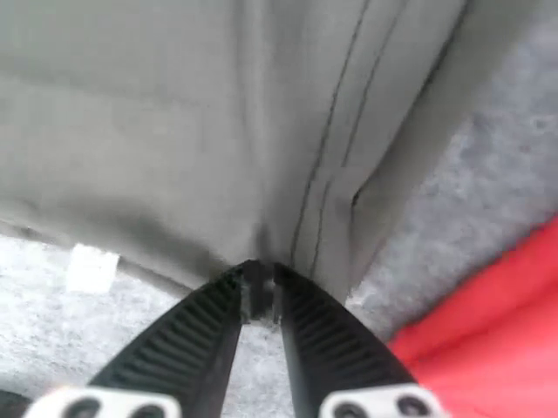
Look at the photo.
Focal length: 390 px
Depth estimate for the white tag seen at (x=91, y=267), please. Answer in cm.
16.2 cm
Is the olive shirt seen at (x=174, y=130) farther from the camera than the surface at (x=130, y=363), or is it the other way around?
The olive shirt seen at (x=174, y=130)
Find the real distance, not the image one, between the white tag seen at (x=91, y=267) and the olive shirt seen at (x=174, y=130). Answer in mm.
82 mm
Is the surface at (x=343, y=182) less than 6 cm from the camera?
No
